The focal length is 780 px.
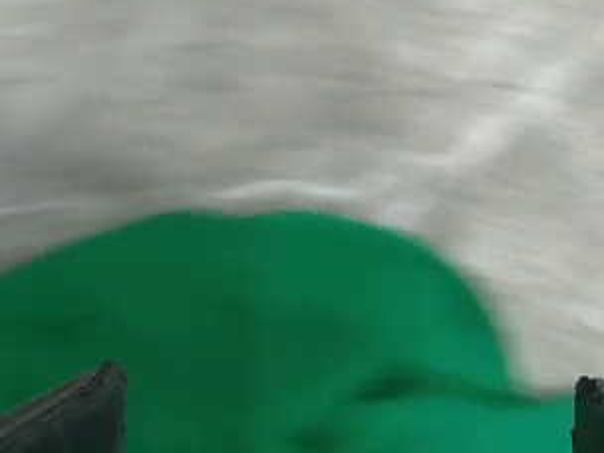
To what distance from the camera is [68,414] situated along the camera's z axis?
0.126 m

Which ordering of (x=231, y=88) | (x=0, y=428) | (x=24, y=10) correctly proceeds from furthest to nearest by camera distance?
(x=231, y=88), (x=24, y=10), (x=0, y=428)

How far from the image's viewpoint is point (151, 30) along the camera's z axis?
0.224 meters

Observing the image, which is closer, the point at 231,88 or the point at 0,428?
the point at 0,428

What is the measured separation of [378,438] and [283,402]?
0.039 m

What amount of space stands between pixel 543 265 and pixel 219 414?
0.445ft

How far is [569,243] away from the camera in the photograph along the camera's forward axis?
0.967 ft

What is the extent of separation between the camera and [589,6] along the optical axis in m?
0.294

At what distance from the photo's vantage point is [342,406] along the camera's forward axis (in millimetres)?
253

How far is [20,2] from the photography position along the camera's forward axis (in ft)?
0.687

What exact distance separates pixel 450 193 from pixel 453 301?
0.038 metres

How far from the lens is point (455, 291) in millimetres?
272

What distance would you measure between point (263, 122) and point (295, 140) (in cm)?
1.2

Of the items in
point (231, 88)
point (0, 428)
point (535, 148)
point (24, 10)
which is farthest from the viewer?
point (535, 148)

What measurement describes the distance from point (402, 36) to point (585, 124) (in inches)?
3.45

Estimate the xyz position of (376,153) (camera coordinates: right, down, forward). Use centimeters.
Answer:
(2.5, -2.3, 25.6)

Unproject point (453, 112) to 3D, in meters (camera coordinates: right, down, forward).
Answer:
(0.053, -0.039, 0.269)

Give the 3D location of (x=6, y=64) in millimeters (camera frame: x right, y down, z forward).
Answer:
(-74, -40, 208)

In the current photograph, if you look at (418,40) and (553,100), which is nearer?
(418,40)

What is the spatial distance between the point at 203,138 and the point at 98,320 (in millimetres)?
60

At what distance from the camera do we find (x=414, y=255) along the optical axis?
264 millimetres

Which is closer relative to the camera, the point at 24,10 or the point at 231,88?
the point at 24,10

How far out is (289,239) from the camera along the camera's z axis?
9.59 inches
